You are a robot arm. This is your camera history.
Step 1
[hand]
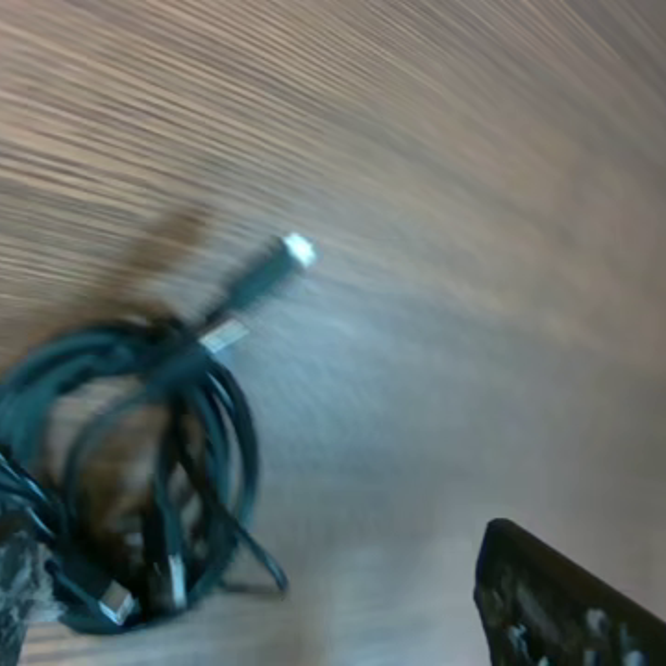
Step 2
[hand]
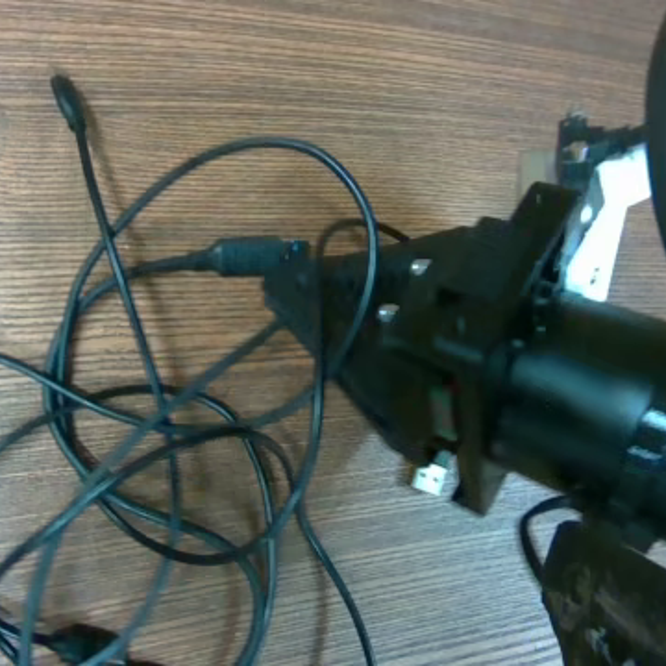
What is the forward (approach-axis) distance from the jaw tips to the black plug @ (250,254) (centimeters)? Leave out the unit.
15.6
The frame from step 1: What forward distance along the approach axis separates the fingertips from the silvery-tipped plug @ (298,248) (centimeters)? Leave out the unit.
11.4
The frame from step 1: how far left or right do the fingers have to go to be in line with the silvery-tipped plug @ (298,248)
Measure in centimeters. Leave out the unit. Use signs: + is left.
-1.1
